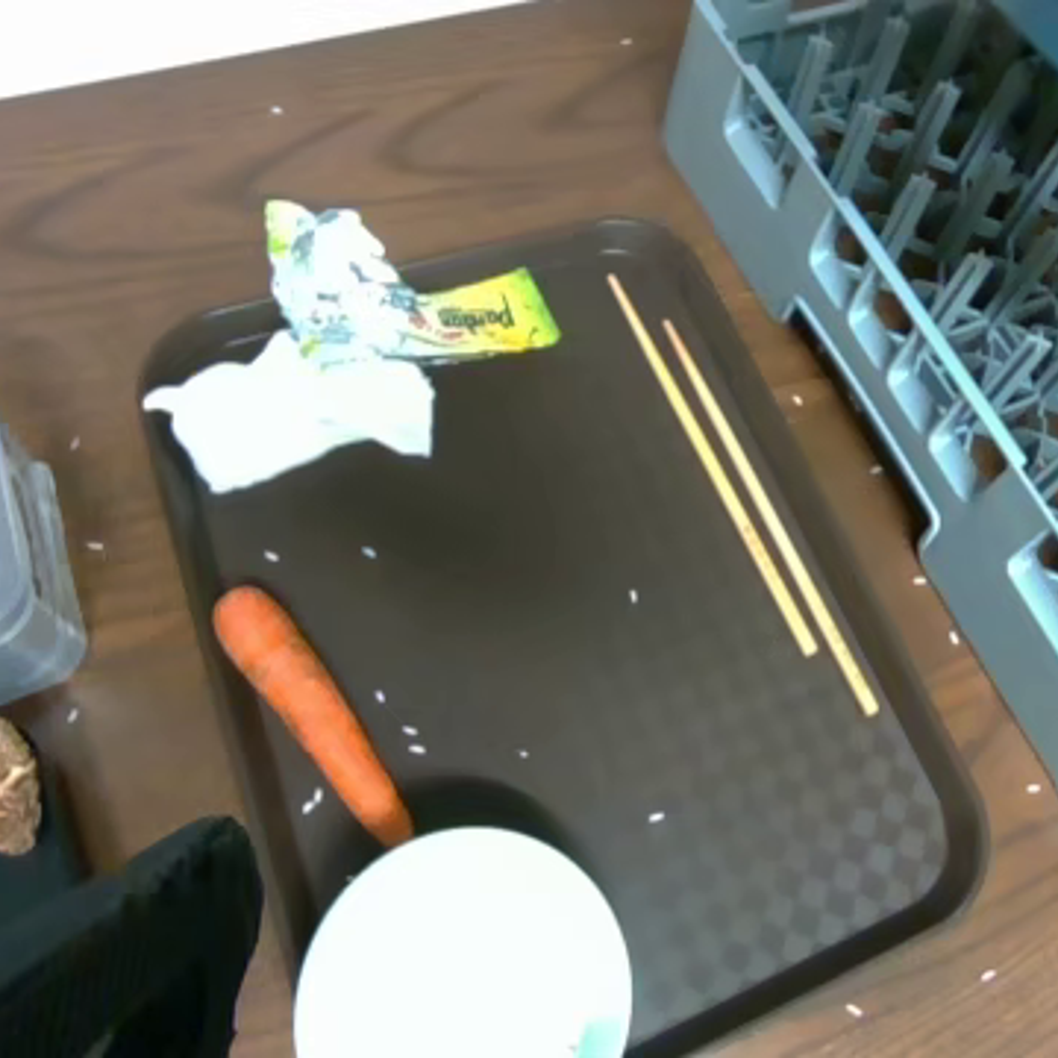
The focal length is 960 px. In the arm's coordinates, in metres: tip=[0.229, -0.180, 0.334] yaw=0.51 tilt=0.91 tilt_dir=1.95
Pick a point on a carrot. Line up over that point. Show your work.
Carrot: at (260, 636)
Where the gripper would land: (530, 955)
Gap right in the image ~ -0.124 m
Gap up in the image ~ 0.122 m
Image right, in the arm's axes = (cos(yaw), sin(yaw)) = (cos(0.51), sin(0.51)) = (0.873, 0.488)
Image up, in the arm's axes = (-sin(yaw), cos(yaw)) = (-0.488, 0.873)
Move = gap right * image right + gap up * image up = -0.124 * (0.873, 0.488) + 0.122 * (-0.488, 0.873) = (-0.168, 0.046) m
Target = tip + move = (0.229, -0.180) + (-0.168, 0.046) = (0.061, -0.134) m
Distance to move = sqrt((-0.168)**2 + 0.046**2) = 0.174 m
Already lined up (within 0.02 m)? 0.174 >= 0.02, so no
